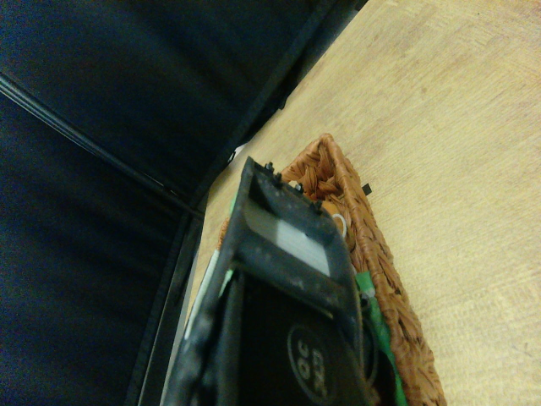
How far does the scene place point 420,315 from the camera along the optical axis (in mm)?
175

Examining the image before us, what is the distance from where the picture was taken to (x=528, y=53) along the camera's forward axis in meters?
0.174

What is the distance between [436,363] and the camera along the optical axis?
157 mm

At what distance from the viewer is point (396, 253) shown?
20.0 cm
